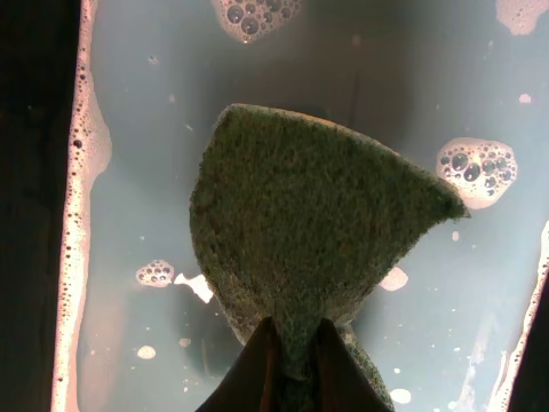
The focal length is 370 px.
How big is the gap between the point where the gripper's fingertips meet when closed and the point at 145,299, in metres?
0.066

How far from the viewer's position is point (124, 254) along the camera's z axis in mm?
134

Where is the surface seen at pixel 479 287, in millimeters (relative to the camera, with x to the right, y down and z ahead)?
(76, 30, 133)

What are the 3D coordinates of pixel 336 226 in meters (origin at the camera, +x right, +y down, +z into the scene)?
(0.014, 0.004, 0.083)

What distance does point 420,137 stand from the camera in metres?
0.122

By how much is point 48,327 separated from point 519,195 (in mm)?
173

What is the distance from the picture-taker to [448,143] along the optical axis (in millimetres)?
122

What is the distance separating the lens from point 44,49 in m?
0.112

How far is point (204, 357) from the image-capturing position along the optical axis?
14.1 centimetres

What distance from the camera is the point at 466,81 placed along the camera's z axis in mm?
118

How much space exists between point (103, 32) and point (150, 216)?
61mm

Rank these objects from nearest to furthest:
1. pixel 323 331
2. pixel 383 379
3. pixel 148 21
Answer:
1. pixel 323 331
2. pixel 148 21
3. pixel 383 379

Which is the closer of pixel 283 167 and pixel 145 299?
pixel 283 167

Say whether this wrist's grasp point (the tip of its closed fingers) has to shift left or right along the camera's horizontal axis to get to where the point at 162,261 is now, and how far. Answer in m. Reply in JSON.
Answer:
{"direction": "left", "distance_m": 0.044}

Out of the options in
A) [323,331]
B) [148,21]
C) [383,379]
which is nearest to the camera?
[323,331]

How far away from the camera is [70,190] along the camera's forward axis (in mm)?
129

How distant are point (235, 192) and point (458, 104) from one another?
82 mm

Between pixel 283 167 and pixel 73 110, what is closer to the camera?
pixel 283 167

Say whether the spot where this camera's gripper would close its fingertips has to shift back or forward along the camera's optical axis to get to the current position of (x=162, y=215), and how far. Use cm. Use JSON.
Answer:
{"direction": "forward", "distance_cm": 3.5}

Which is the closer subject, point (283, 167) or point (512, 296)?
point (283, 167)

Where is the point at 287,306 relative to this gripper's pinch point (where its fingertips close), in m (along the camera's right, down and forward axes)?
(-0.002, -0.012, -0.012)

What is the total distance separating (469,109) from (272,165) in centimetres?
7.7

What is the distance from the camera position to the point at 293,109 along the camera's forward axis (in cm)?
12.2

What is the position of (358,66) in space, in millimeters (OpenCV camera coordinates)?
(27, -45, 119)

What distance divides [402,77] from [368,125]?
1.9 cm

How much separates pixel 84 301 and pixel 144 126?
0.220 feet

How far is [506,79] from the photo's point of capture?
11.8cm
